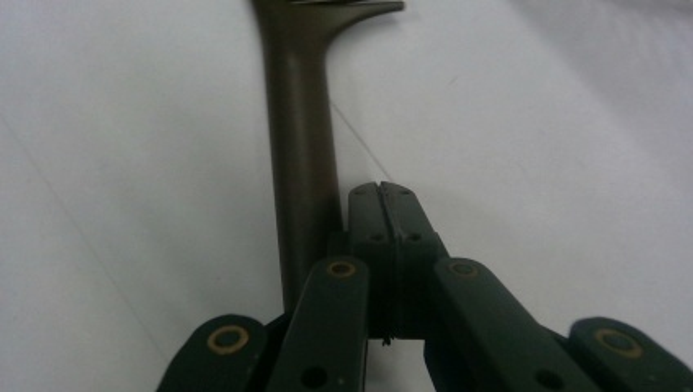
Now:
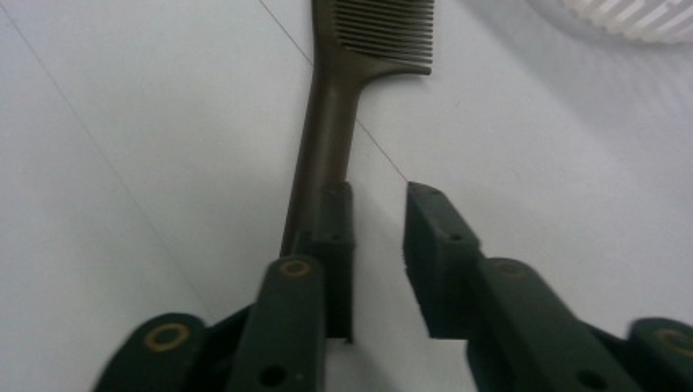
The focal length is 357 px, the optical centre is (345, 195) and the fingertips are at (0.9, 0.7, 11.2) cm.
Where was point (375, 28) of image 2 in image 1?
out of view
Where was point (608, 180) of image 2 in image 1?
[636, 178]
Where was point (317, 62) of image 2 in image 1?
[263, 25]
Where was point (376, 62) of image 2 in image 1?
[336, 11]
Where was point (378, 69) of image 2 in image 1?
[340, 19]
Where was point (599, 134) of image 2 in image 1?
[626, 120]
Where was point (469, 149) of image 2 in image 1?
[467, 136]
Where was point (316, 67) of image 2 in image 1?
[262, 31]
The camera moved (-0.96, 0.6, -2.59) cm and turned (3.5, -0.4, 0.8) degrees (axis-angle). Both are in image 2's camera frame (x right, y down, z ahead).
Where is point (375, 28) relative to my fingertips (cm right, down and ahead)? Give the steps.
Match in image 1: out of view, so can't triangulate
Depth by eye ≈ 14.0 cm
Right of the camera = (x - centre x) × depth / focal length = (375 - 345) × 14.0 / 357 = 1.2 cm
Down from the camera = (y - centre y) × depth / focal length = (28 - 195) × 14.0 / 357 = -6.5 cm
From the fingertips = (right, down, depth) - fingertips = (1.2, -6.5, 14.0) - (0.9, 0.7, 11.2) = (0.3, -7.2, 2.8) cm
If I closed now, would that point be between the fingertips? no
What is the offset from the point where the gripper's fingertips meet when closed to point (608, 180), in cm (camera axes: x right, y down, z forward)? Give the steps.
Match in image 1: (636, 178)
Lens distortion: small
With the camera's turn undone = (636, 178) rotated by (-3.5, 0.4, -0.8) degrees = (640, 196)
Shift in x = 640 - 608 = 32 px
Pixels from centre = 640 - 345 = 295 px
Depth = (focal length × move right - pixels from centre × move ahead) / shift = (357 × (-0.96) - 295 × (-2.59)) / 32 = (-342.72 - (-764.05)) / 32 = 421.33 / 32 = 13.2 cm
Right of the camera = (x - centre x) × depth / focal length = (608 - 345) × 13.2 / 357 = 9.7 cm
Down from the camera = (y - centre y) × depth / focal length = (180 - 195) × 13.2 / 357 = -0.6 cm
From the fingertips = (right, down, depth) - fingertips = (9.7, -0.6, 13.2) - (0.9, 0.7, 11.2) = (8.8, -1.3, 2.0) cm
If I closed now, would that point be between the fingertips? no
